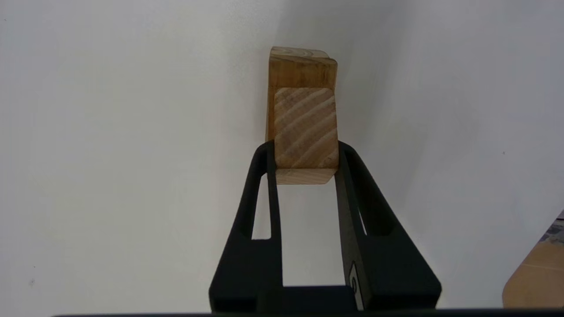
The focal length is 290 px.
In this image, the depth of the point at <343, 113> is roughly 0.18m.
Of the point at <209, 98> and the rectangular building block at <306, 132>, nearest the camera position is the rectangular building block at <306, 132>.
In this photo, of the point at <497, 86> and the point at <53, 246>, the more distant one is the point at <53, 246>.
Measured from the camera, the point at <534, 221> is 0.21m away.
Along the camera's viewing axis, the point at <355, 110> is 0.17m out.
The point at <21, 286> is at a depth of 0.27m.
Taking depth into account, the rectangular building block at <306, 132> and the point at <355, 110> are 0.07m apart.
